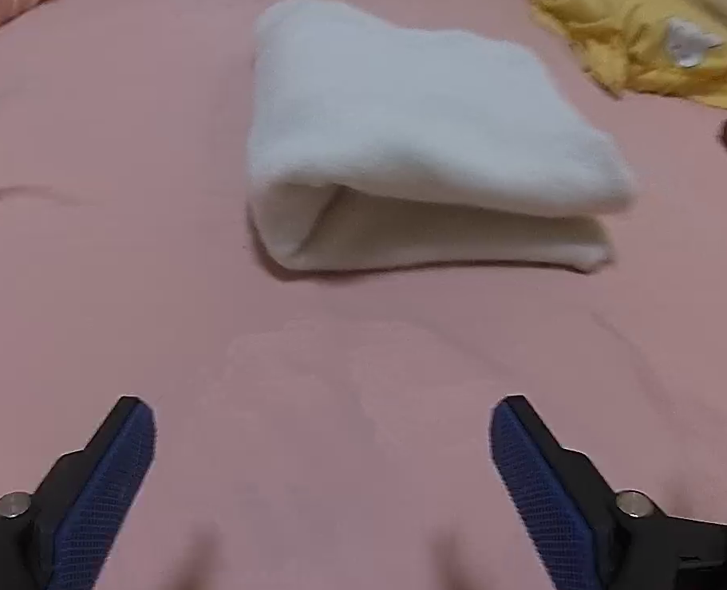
Query: quick q: the surface at column 420, row 67 under 200 millimetres from the cam? True or false?
Result: False
Query: How far from the camera would you say the surface at column 571, row 281 is, in millimeters? No need to be exact.
Result: Roughly 283 millimetres
Query: how far is it the surface at column 338, row 328 to the surface at column 321, row 490
I need it in millimeters. No need to be exact.
Result: Roughly 83 millimetres
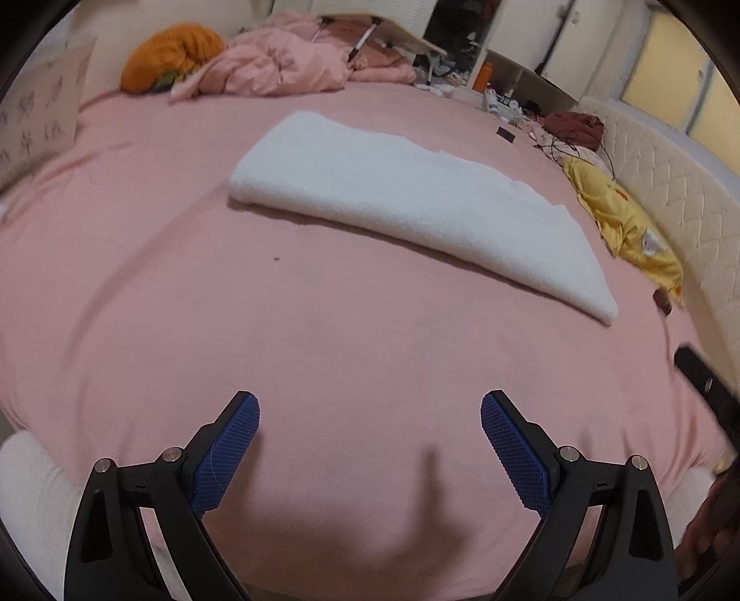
Query: quick q: the surface at column 232, row 246 under 400 millimetres from the cam? True or false?
Result: True
Query: How far from the camera would you say the surface at column 254, row 378 is, in millimeters? No need to be exact.
Result: Roughly 154 millimetres
Query: how far is it the surface at column 353, row 157 to the surface at column 232, row 246
I need it in millimeters. No need to be exact.
Result: Roughly 196 millimetres
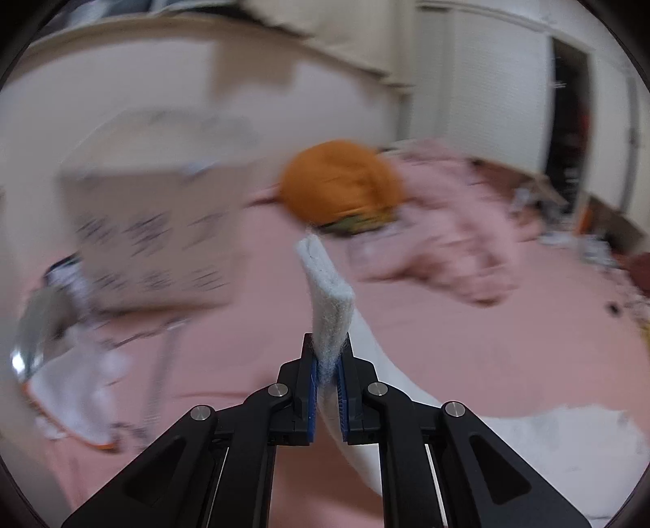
Query: quick q: the surface at column 533, row 201 under 400 millimetres from the cam? True or false?
Result: False
Query: How far from the camera would you say the surface at column 282, row 466 is, in millimeters? No need to be exact.
Result: Roughly 196 millimetres
Query: how far is it the surface at column 223, row 189 to the surface at column 217, row 100
I need it in millimeters. No need to be exact.
Result: Roughly 476 millimetres
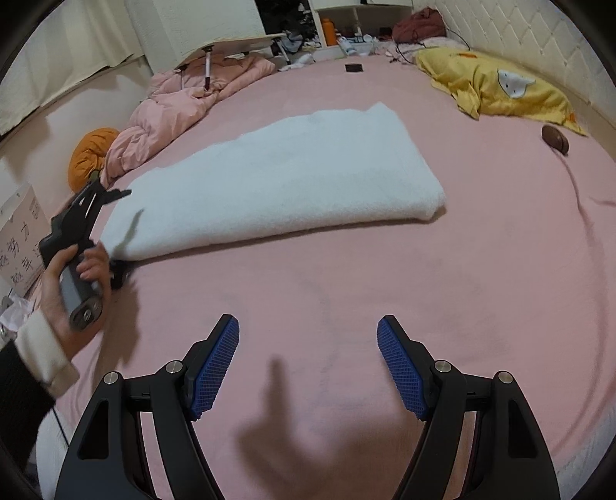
Query: quick q: the surface at column 203, row 449 under 270 millimetres from the cam? True or false?
Result: True
Query: How far from the camera would you say the surface at column 399, row 159 is, in millimeters? No need to be exact.
Result: Roughly 224 millimetres
Query: how far is it the surface at column 482, row 117 to the surface at column 248, row 328
I need it in millimeters. No need to be exact.
Result: Roughly 534 millimetres
